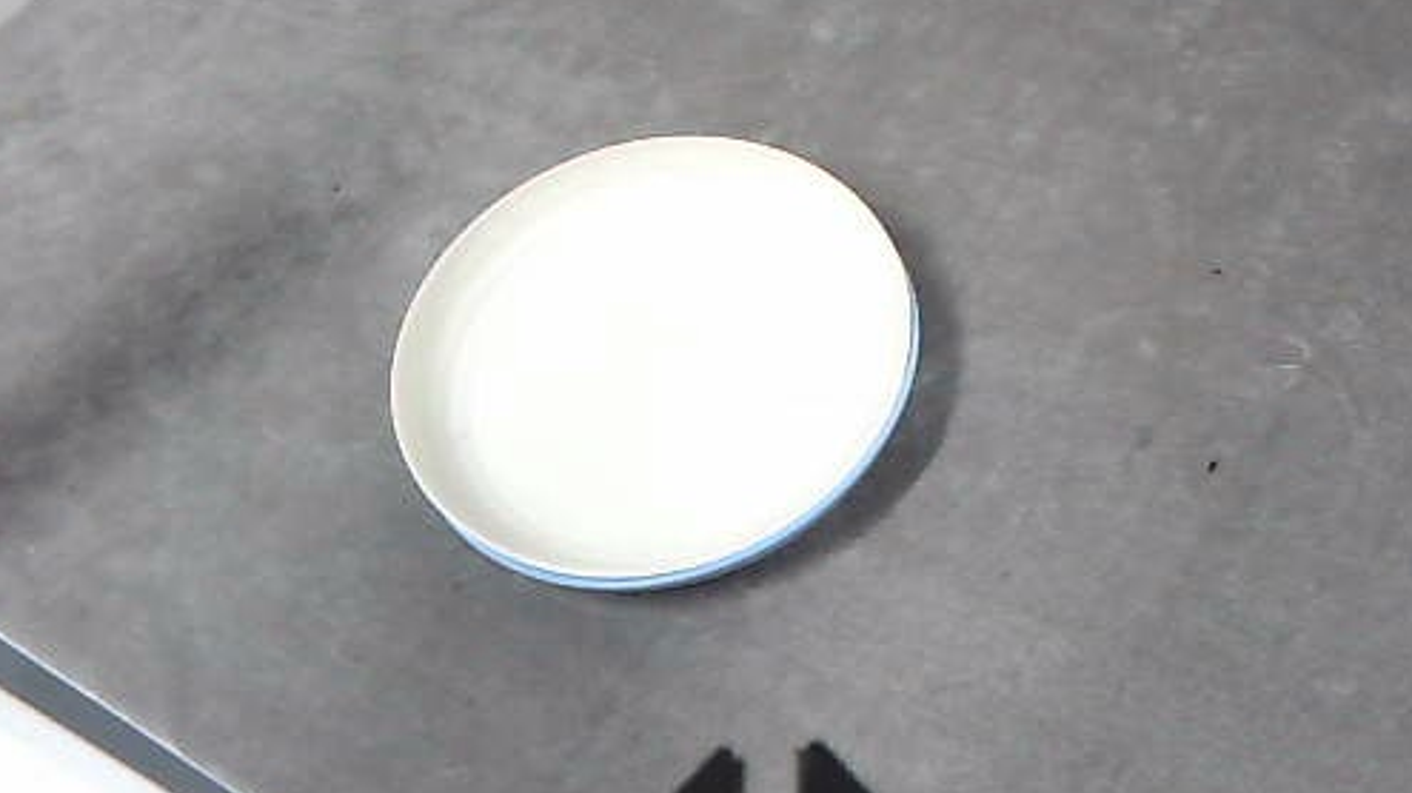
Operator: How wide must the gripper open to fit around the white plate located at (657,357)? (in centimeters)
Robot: 20.0 cm wide.
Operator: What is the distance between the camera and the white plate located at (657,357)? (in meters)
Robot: Approximately 0.511 m.
